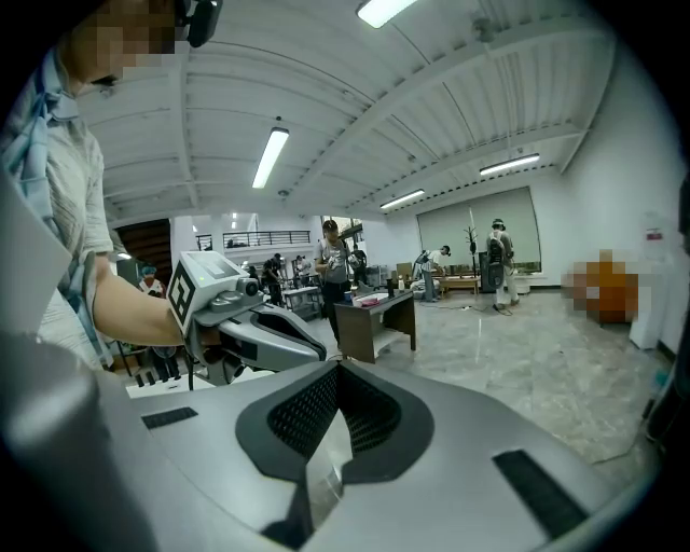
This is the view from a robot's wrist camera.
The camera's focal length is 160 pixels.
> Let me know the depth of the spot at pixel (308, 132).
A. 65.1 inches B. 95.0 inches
A. 65.1 inches
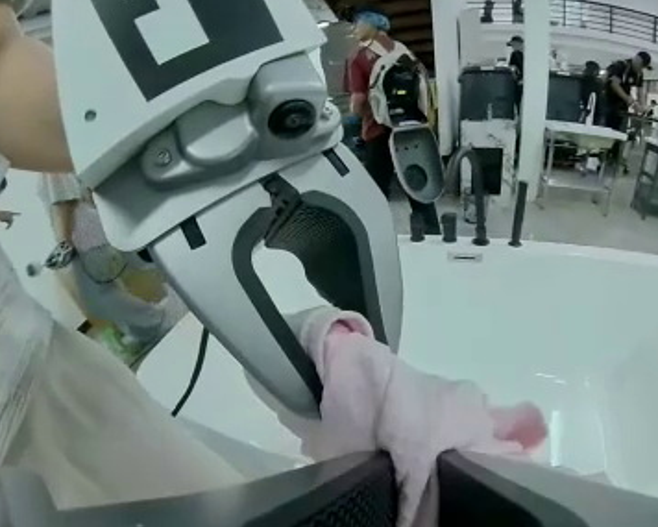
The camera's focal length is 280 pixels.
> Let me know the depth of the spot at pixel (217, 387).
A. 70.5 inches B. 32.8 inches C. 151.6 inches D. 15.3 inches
B. 32.8 inches
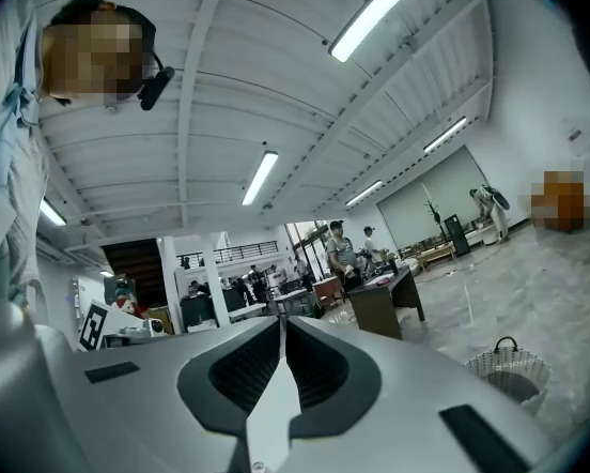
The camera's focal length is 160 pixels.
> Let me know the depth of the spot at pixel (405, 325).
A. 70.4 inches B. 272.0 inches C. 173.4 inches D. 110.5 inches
A. 70.4 inches
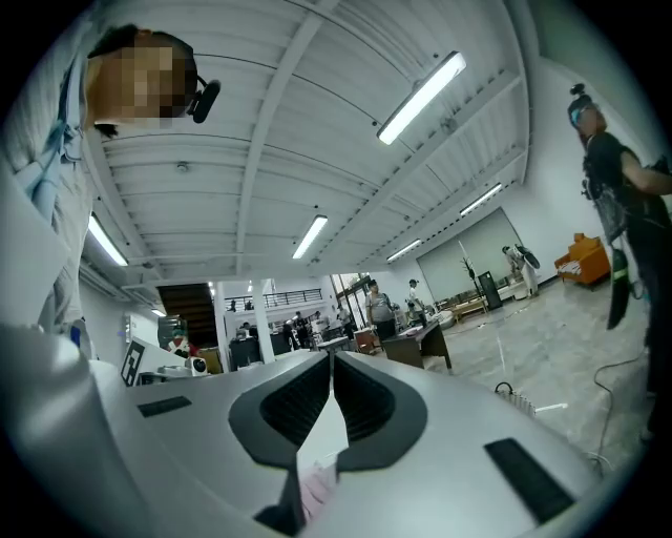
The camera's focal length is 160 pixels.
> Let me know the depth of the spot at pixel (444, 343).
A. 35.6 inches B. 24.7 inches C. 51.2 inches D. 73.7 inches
D. 73.7 inches
